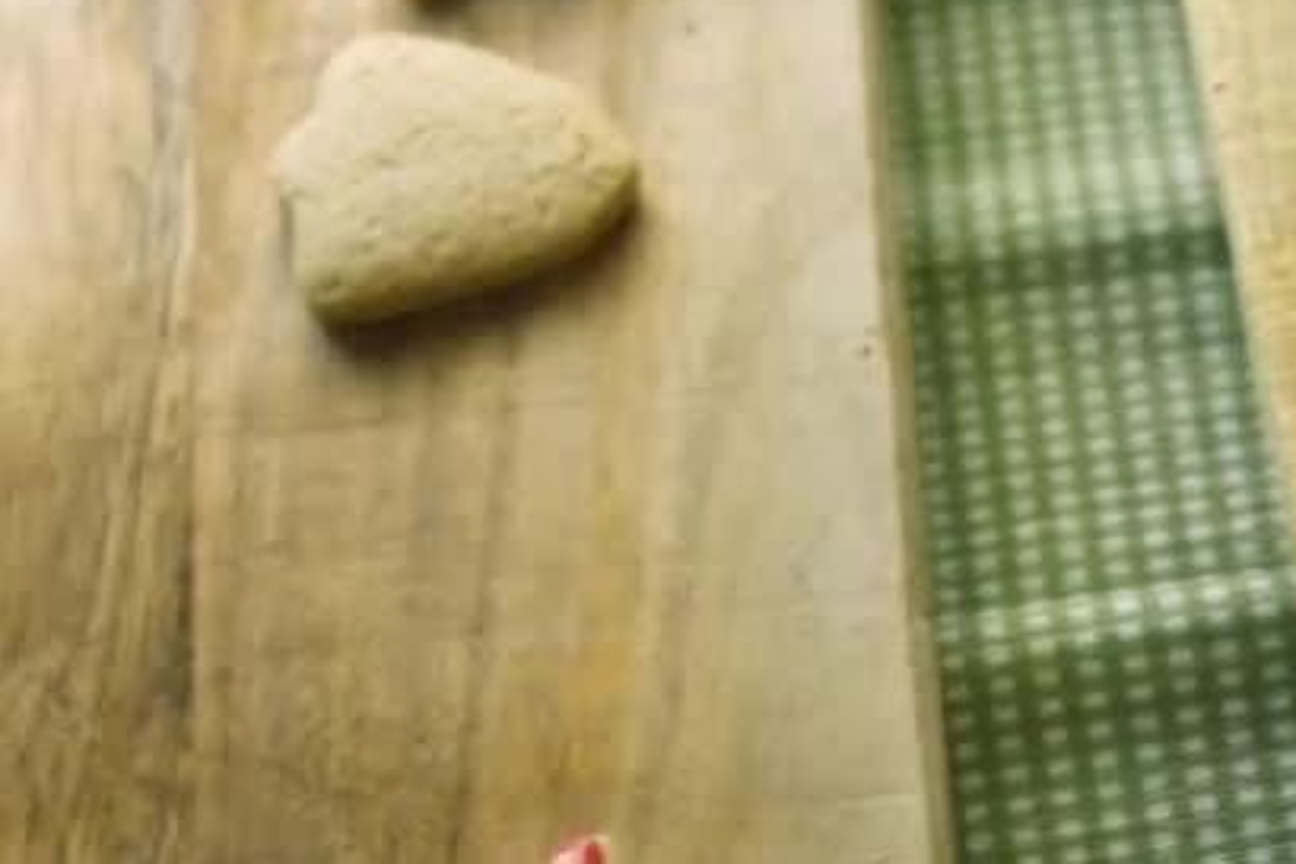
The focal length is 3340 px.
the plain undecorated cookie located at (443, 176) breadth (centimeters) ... 6.2
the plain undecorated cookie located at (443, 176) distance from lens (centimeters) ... 59.6
